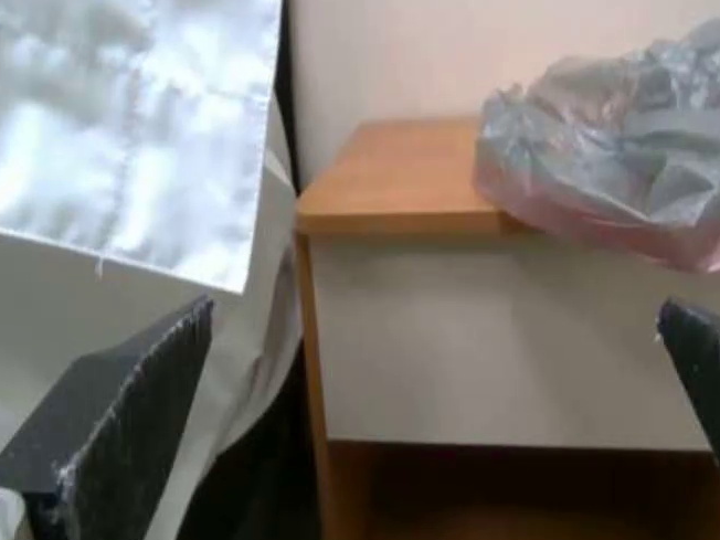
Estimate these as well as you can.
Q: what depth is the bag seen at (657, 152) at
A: 12.4 in.
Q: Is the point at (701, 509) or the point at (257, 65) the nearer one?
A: The point at (257, 65).
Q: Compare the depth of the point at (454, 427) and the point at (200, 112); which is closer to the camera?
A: The point at (200, 112).
